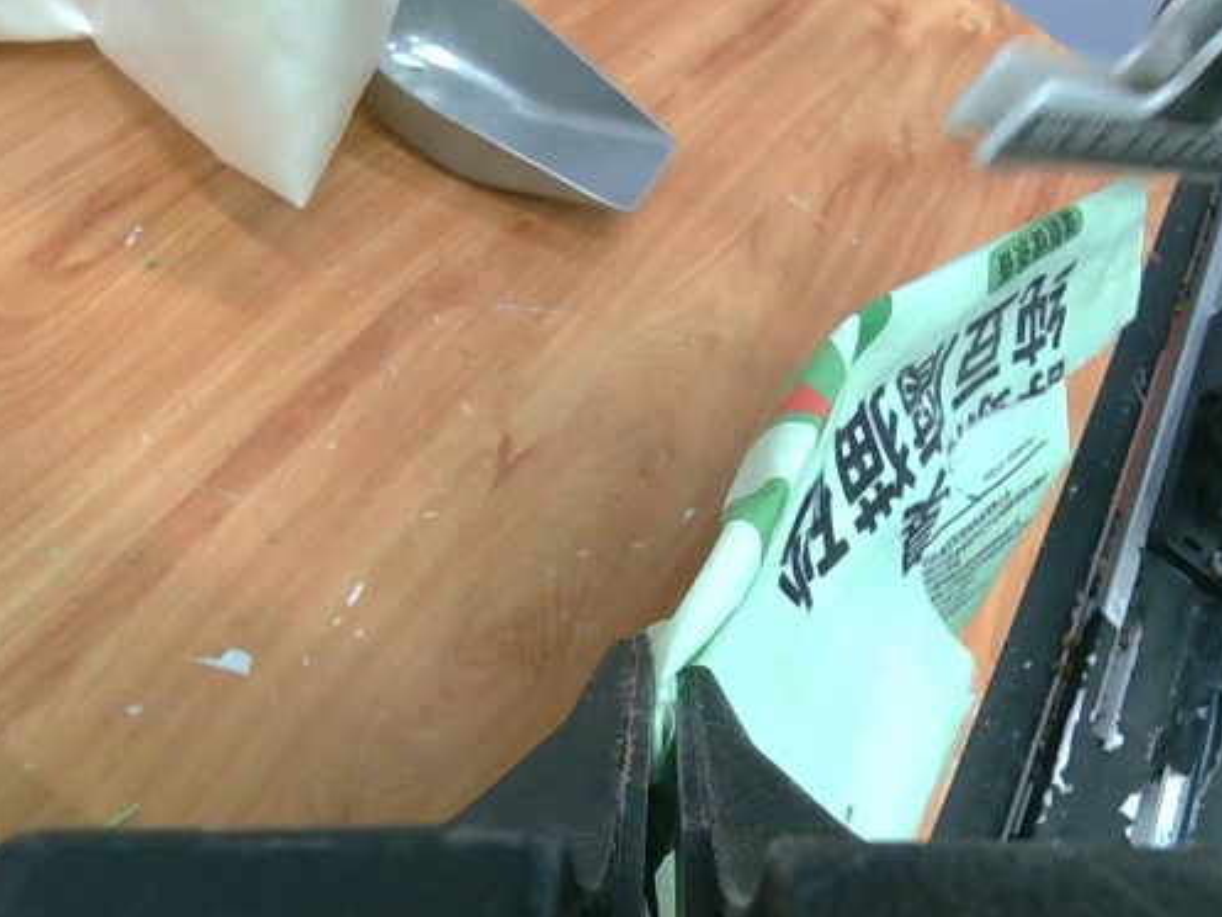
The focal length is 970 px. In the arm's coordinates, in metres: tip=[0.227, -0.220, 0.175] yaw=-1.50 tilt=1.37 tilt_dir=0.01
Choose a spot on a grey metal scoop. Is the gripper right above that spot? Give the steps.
Grey metal scoop: pixel (476, 85)
Where the gripper would land: (665, 675)
Offset right in the image ≈ -0.045 m
Offset up in the image ≈ 0.315 m
Image right, in the arm's axes = (cos(yaw), sin(yaw)) = (cos(-1.50), sin(-1.50)) = (0.071, -0.997)
Image up, in the arm's axes = (-sin(yaw), cos(yaw)) = (0.997, 0.071)
Move = offset right × image right + offset up × image up = -0.045 × (0.071, -0.997) + 0.315 × (0.997, 0.071) = (0.311, 0.067) m
Goal = tip + move = (0.227, -0.220) + (0.311, 0.067) = (0.538, -0.153) m
Distance to move = √(0.311² + 0.067²) = 0.318 m
Lined up (within 0.02 m)? 0.318 ≥ 0.02, so no
